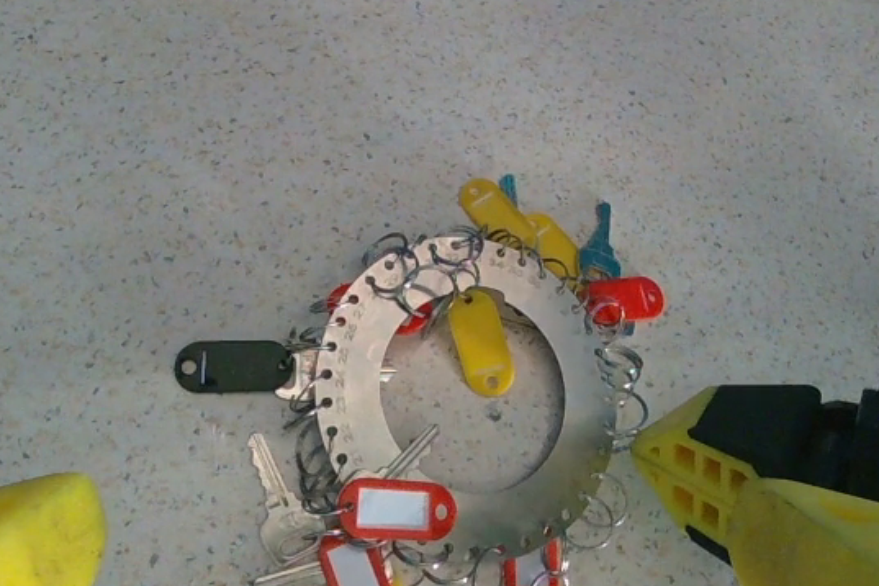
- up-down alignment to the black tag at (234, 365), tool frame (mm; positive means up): -83
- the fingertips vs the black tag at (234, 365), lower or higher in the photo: lower
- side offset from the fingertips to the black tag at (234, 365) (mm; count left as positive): 76
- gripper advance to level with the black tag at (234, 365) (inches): 6
